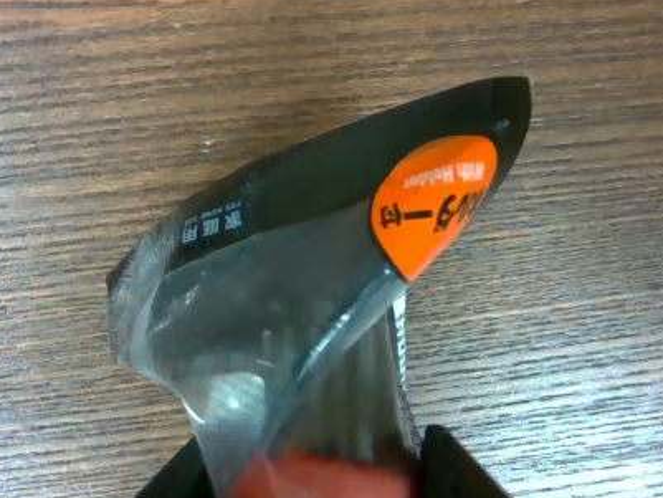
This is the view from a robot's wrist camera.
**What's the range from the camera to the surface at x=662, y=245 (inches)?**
around 4.4 in

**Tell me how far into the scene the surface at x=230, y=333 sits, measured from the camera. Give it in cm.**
around 7.0 cm

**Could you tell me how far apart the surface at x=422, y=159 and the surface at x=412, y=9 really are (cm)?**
around 4.6 cm

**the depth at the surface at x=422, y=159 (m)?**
around 0.065 m

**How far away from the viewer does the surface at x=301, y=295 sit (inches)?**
around 2.7 in

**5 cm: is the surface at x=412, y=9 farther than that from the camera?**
yes

